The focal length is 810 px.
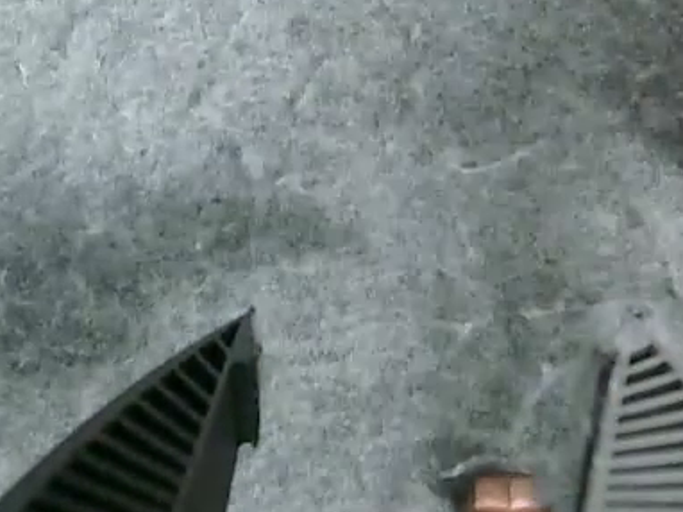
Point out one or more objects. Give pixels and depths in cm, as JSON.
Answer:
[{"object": "loose copper bolt", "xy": [506, 509], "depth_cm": 17.7}]

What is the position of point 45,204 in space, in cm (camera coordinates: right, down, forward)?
(-7.2, -1.2, 19.4)

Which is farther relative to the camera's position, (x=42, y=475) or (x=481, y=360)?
(x=481, y=360)

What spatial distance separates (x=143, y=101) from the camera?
8.03 inches

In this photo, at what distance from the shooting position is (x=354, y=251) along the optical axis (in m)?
0.200

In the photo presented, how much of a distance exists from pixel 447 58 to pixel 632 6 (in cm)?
5.6

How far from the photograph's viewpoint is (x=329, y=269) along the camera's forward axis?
0.198 metres

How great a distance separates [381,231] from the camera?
0.202 metres

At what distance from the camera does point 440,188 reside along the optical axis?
207mm

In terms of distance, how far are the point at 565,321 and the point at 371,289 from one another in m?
0.048

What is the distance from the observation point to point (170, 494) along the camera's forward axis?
97 millimetres

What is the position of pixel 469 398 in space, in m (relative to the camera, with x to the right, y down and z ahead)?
(0.030, 0.033, 0.194)

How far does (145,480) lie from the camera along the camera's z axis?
0.322 ft

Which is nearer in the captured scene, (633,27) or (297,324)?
(297,324)

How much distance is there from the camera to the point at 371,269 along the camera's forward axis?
0.199 metres

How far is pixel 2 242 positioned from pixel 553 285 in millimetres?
135

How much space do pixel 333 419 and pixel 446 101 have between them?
0.088m

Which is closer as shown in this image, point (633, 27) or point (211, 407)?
point (211, 407)
